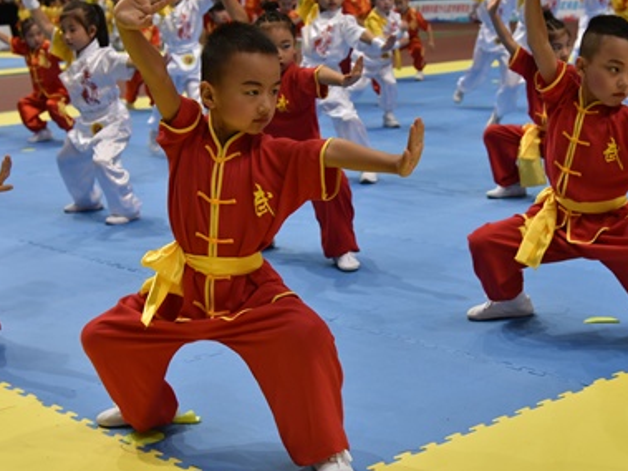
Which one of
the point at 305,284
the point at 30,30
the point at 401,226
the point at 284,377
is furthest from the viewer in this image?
the point at 30,30

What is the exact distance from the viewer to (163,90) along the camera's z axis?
390 centimetres

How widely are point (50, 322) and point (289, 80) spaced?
1.94 metres

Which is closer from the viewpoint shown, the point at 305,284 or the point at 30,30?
the point at 305,284

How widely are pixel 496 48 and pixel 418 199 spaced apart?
472 cm

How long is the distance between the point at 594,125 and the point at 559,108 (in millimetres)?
229

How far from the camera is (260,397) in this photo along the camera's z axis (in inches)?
182

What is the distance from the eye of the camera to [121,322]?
399 centimetres

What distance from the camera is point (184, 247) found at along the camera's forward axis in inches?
158

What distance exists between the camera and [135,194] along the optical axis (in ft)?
30.1

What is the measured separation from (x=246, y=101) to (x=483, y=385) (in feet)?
5.36

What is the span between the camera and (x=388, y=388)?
461 centimetres

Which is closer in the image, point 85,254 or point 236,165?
point 236,165

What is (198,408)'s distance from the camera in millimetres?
4493

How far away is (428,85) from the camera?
1584cm

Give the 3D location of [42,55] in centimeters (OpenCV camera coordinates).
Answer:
(-296, -196, 1196)

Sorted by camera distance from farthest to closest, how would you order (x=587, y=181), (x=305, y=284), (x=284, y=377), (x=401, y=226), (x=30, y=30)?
(x=30, y=30)
(x=401, y=226)
(x=305, y=284)
(x=587, y=181)
(x=284, y=377)

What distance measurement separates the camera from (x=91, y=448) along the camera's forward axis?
4119 mm

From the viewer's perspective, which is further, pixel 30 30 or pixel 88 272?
pixel 30 30

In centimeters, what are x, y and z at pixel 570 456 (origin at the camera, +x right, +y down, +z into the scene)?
(90, 77, 382)

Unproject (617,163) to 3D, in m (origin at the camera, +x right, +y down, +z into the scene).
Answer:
(1.38, -0.33, 4.93)

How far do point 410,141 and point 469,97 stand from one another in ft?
36.2

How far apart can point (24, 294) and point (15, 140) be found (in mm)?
6804
